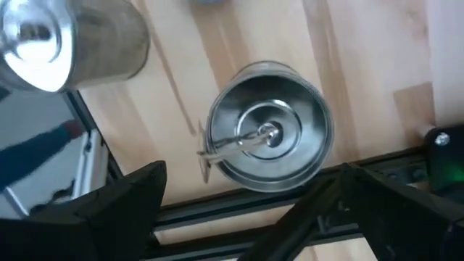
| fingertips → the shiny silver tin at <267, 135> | 37 millimetres. |
